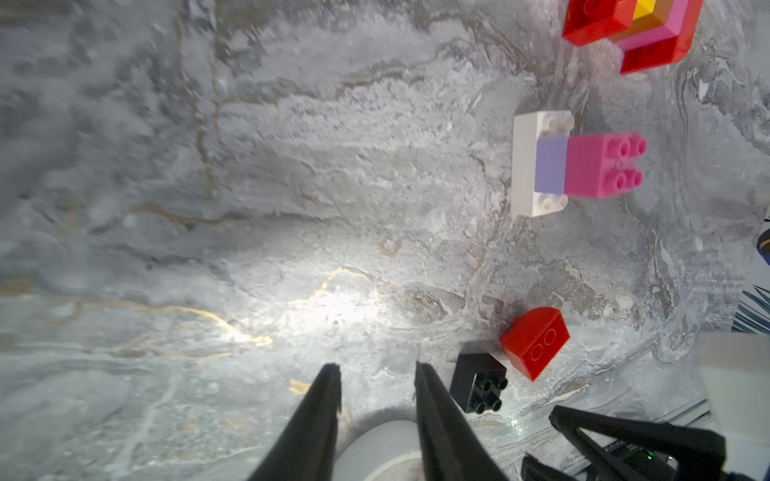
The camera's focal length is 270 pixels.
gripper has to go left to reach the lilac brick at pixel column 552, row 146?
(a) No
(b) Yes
a
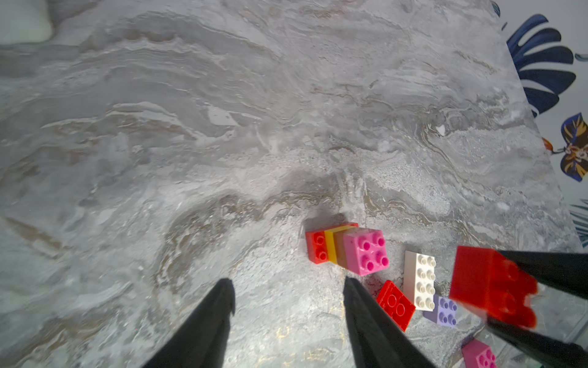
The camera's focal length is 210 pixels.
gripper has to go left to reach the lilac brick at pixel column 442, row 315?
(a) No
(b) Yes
a
